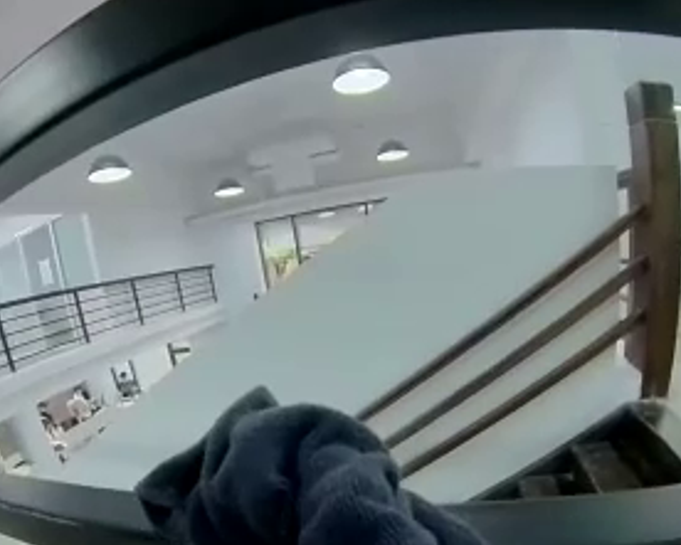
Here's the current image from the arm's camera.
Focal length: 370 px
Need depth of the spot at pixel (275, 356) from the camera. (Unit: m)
1.694
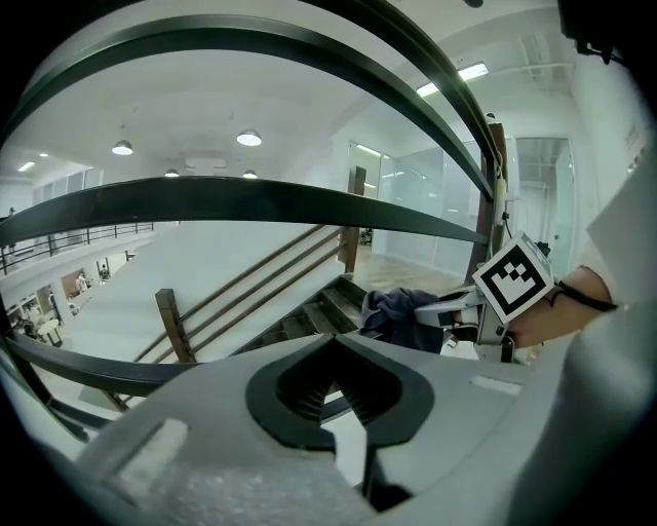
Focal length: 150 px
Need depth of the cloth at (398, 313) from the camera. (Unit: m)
0.236
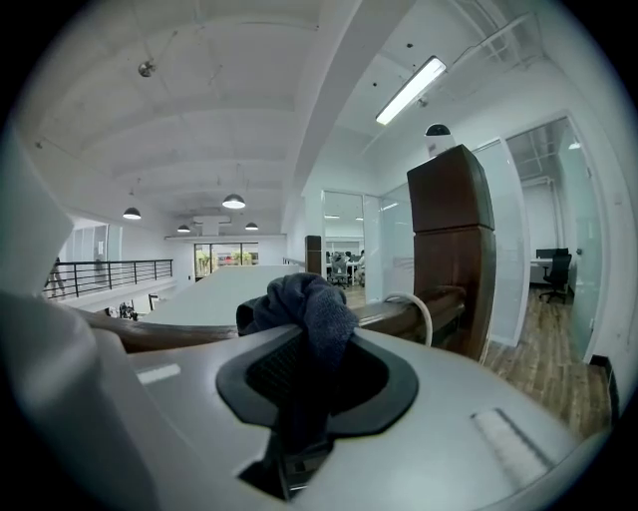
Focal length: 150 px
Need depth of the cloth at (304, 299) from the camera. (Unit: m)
0.108
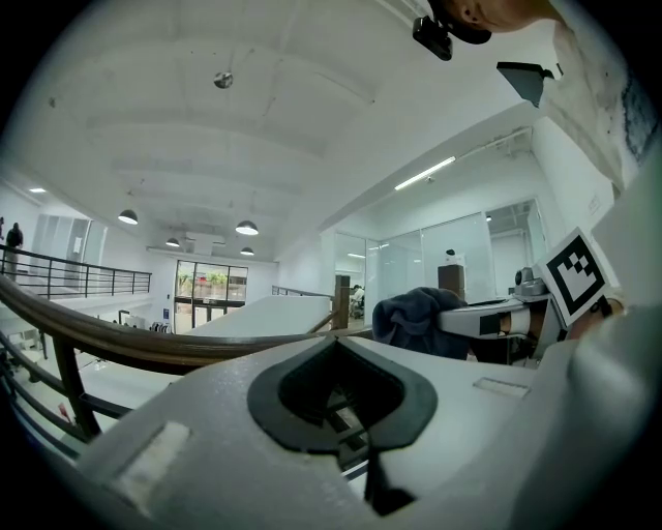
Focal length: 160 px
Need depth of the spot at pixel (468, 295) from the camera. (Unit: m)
2.113
